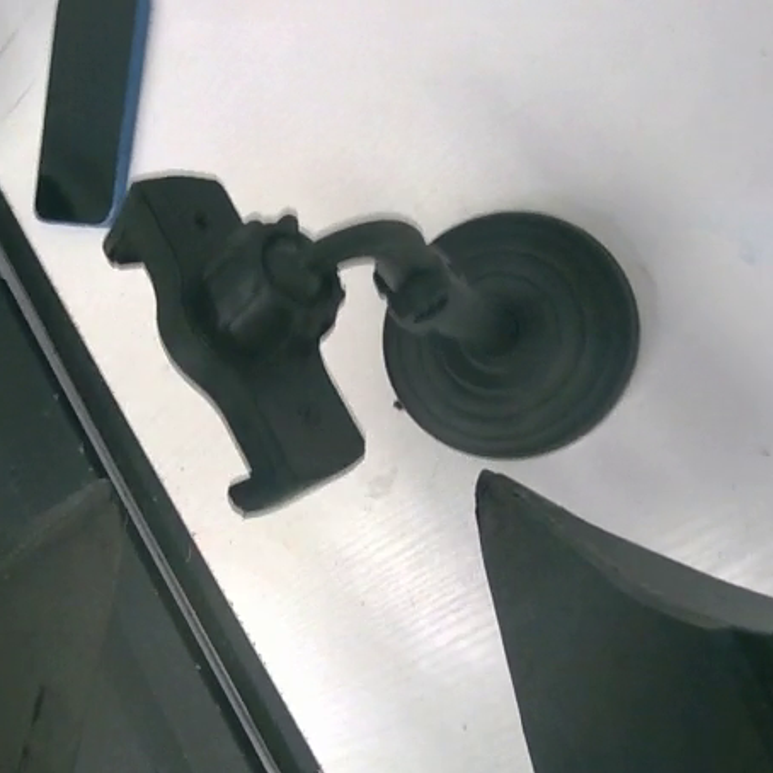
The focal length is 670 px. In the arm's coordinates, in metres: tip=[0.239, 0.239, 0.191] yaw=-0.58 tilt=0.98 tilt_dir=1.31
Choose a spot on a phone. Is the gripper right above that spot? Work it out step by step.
Phone: pixel (101, 28)
Going straight down, the gripper lands at: (298, 489)
Offset right in the image ≈ -0.213 m
Offset up in the image ≈ 0.256 m
Image right, in the arm's axes = (cos(yaw), sin(yaw)) = (cos(-0.58), sin(-0.58)) = (0.836, -0.548)
Image up, in the arm's axes = (-sin(yaw), cos(yaw)) = (0.548, 0.836)
Move = offset right × image right + offset up × image up = -0.213 × (0.836, -0.548) + 0.256 × (0.548, 0.836) = (-0.038, 0.331) m
Target = tip + move = (0.239, 0.239) + (-0.038, 0.331) = (0.201, 0.570) m
Length of the move = √((-0.038)² + 0.331²) = 0.333 m
Lined up (within 0.02 m)? 0.333 ≥ 0.02, so no
